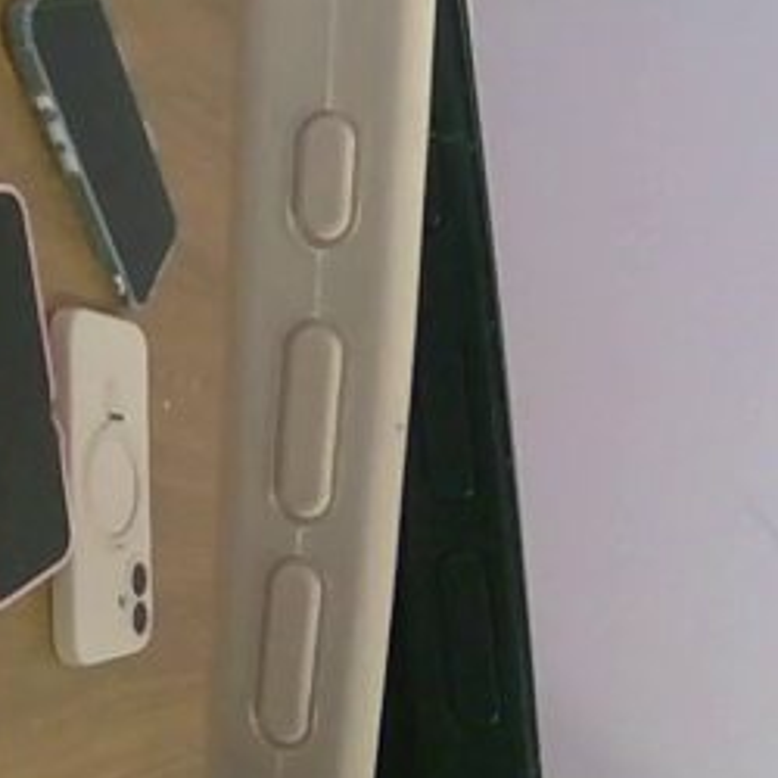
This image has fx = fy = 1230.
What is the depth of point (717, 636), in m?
0.734
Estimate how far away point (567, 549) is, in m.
0.762
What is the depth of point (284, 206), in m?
0.070
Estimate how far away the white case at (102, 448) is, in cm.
53.1
